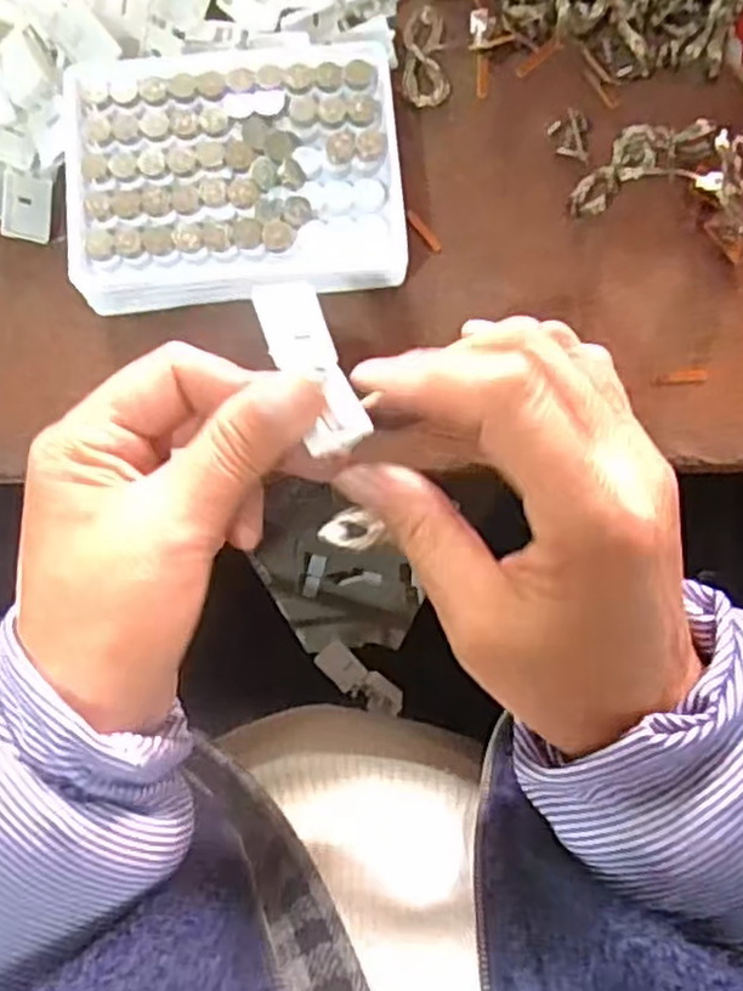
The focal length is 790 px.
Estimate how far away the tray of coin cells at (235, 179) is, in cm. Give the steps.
Edges: (65, 181), (401, 181)
True size ≈ 13.8 cm
Size in the image = 401 - 65 = 336 px
Depth = focal length * true size / size in the image = 790 * 13.8 / 336 = 32.4 cm
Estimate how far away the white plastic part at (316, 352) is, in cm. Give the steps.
Edges: (279, 283), (346, 453)
True size ≈ 5.7 cm
Size in the image = sqrt((346 - 279)^2 + (453 - 283)^2) = 183 px
Depth = focal length * true size / size in the image = 790 * 5.7 / 183 = 24.6 cm
